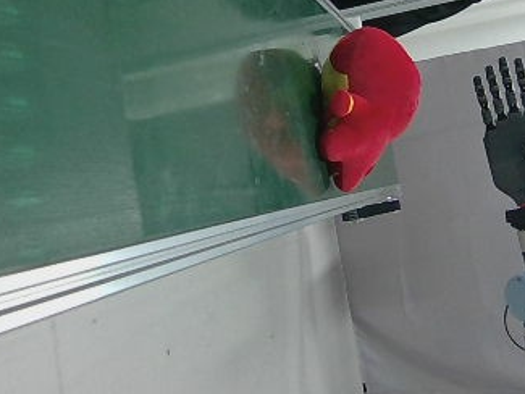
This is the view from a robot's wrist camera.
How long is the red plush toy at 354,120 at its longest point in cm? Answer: 17.1 cm
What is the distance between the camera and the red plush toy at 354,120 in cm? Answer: 83.0 cm
